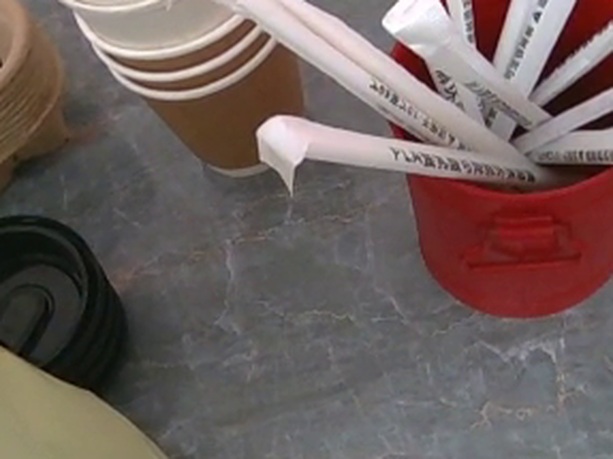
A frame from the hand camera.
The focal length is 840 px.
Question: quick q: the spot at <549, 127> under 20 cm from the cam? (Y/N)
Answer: N.

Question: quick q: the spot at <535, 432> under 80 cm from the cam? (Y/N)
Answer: Y.

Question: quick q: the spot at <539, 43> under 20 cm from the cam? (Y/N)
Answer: N.

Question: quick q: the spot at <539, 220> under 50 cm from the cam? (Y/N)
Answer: Y.

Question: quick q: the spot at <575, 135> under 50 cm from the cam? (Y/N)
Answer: Y.

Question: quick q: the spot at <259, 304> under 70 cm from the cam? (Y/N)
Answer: Y.

